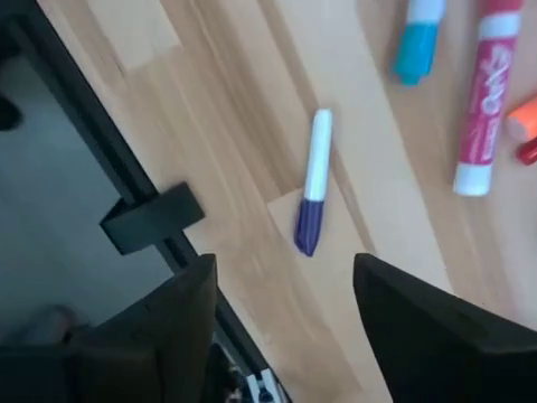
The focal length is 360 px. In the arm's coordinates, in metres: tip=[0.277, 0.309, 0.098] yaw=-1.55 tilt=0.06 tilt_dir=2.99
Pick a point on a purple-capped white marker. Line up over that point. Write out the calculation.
Purple-capped white marker: pixel (311, 184)
Spot straight below the gripper: (271, 157)
Error right in the image: about 0.023 m
Error up in the image: about -0.012 m
Image right, in the arm's axes = (cos(yaw), sin(yaw)) = (cos(-1.55), sin(-1.55)) = (0.021, -1.000)
Image up, in the arm's axes = (-sin(yaw), cos(yaw)) = (1.000, 0.021)
Move = error right * image right + error up * image up = 0.023 * (0.021, -1.000) + (-0.012) * (1.000, 0.021) = (-0.012, -0.023) m
Goal = tip + move = (0.277, 0.309) + (-0.012, -0.023) = (0.265, 0.286) m
Distance to move = sqrt((-0.012)^2 + (-0.023)^2) = 0.026 m
Lined up before moving (within 0.02 m)? 0.026 >= 0.02, so no
